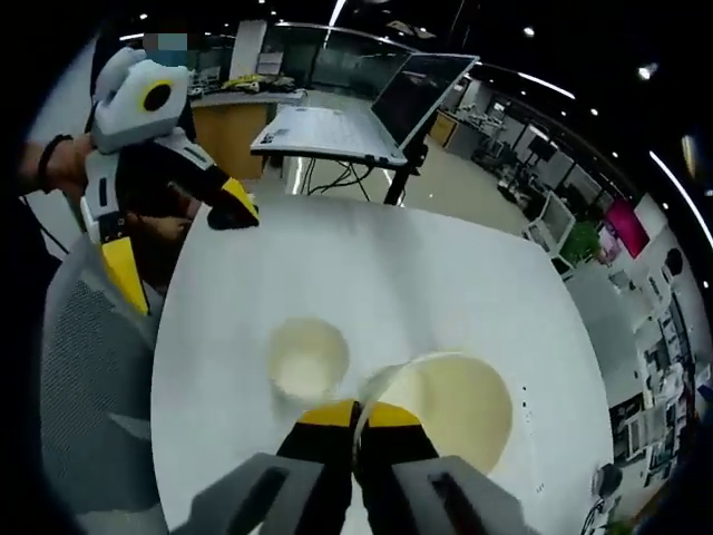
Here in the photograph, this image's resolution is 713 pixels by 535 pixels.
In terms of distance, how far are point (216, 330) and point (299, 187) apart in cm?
167.9

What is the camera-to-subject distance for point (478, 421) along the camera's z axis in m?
0.120

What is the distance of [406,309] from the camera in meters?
0.376

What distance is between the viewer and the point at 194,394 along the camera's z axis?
20.6 centimetres

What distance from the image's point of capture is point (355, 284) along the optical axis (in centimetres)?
37.6

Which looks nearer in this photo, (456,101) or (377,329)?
(377,329)

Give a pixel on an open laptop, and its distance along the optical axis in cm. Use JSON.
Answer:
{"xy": [368, 115], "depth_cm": 52.8}

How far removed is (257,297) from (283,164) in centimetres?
164.0

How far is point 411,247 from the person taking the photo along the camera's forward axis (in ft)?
1.555

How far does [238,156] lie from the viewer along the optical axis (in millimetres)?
1410

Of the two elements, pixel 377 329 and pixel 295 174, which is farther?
pixel 295 174

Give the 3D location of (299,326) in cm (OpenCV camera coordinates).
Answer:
(-5.3, 3.9, 20.0)

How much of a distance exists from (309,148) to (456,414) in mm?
397

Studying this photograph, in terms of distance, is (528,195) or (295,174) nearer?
(295,174)

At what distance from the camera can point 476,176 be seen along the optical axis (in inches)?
132.24

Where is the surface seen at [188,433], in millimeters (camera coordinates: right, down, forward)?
(-200, 178, 174)

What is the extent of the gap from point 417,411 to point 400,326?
0.718ft

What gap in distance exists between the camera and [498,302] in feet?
1.518
